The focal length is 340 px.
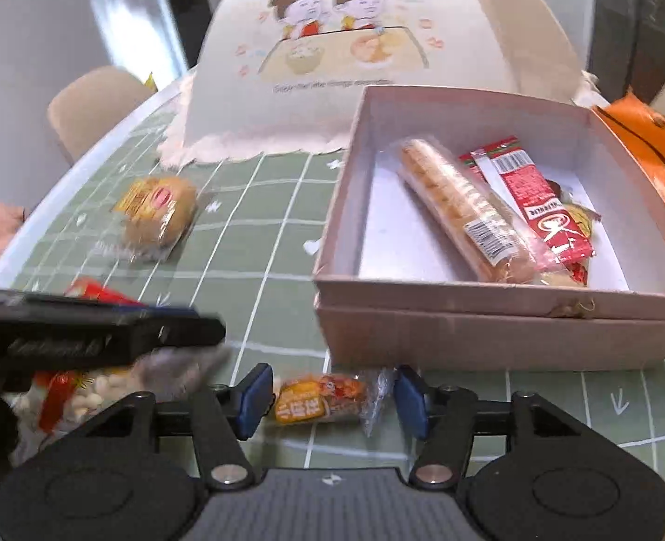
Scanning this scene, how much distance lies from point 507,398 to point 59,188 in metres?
0.61

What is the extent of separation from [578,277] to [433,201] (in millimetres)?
100

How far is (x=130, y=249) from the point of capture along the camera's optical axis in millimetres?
265

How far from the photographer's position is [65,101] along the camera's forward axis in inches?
27.36

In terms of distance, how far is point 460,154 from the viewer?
26.7 centimetres

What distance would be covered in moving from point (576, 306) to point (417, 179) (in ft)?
0.47

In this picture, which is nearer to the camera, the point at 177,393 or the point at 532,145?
the point at 177,393

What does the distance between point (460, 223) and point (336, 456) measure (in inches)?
5.31

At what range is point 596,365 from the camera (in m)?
0.14

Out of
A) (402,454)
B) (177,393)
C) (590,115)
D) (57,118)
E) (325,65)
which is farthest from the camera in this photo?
(57,118)

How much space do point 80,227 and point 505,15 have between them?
0.63m

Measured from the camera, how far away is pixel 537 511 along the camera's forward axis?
3.9 cm

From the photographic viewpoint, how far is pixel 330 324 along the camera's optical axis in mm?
147

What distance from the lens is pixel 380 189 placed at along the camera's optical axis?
0.26 m

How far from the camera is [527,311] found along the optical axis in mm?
119

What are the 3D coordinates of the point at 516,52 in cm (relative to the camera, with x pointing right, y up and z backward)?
(26.7, 32.1, -38.0)

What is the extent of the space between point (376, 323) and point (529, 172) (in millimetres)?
170

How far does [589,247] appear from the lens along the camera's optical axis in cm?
15.8

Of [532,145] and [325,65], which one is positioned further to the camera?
[325,65]

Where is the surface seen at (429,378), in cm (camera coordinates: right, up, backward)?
(4.8, -5.3, -16.2)

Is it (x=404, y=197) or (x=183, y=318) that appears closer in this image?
(x=183, y=318)

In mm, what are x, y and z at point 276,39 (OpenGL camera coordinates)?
(-57, 241, -302)

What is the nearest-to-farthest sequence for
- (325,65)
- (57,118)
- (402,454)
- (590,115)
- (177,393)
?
1. (402,454)
2. (177,393)
3. (590,115)
4. (325,65)
5. (57,118)
